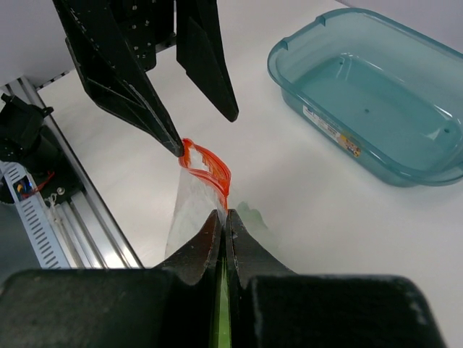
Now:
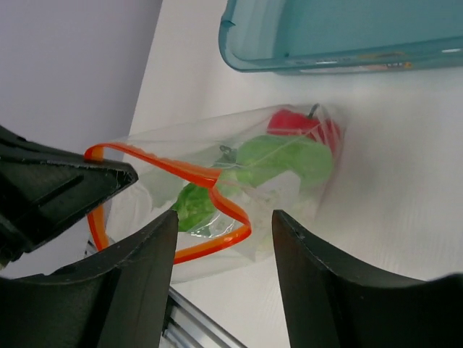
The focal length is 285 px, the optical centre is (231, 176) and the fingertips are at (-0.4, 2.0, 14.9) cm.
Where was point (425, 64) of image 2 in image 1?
[363, 161]
